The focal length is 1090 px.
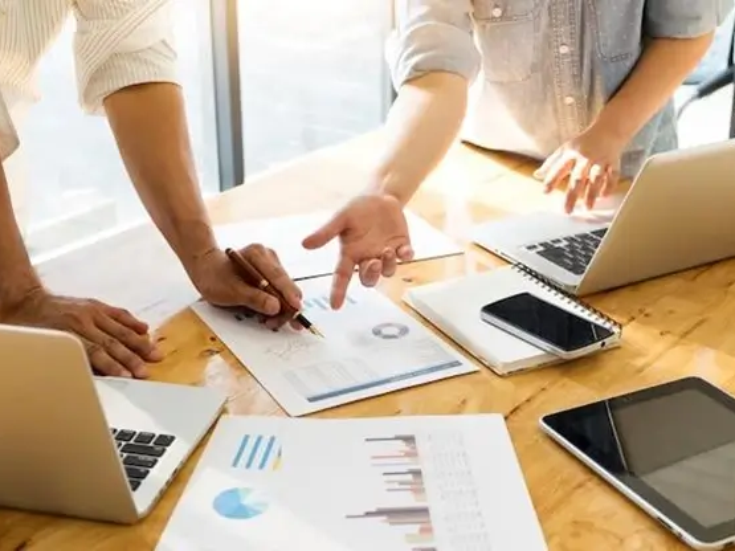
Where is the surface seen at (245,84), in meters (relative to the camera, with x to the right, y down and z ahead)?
(-0.36, -0.57, 3.24)

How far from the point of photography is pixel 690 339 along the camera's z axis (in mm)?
1160

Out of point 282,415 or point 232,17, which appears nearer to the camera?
point 282,415

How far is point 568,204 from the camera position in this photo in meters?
1.48

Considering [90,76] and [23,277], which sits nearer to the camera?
[23,277]

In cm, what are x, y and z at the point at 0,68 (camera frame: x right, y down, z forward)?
(-45, -26, 135)

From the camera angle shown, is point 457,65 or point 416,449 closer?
point 416,449

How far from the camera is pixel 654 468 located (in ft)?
2.95

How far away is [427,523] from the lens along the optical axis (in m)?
0.84

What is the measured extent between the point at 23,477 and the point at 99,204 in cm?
215

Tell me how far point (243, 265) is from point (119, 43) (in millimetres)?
374

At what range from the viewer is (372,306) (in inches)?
48.4

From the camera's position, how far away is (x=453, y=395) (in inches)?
40.9

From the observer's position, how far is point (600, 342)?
43.7 inches

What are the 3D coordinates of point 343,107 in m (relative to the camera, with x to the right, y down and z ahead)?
(-0.08, -0.56, 3.61)

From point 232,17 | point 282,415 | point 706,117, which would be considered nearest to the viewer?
point 282,415

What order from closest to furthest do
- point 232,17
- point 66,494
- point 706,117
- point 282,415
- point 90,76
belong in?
point 66,494, point 282,415, point 90,76, point 232,17, point 706,117

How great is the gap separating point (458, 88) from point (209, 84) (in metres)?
1.30

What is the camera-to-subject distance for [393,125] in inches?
58.3

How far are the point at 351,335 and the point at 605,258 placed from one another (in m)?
0.31

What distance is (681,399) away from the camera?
102 cm

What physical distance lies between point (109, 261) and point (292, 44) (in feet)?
7.15

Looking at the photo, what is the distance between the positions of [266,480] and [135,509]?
11cm
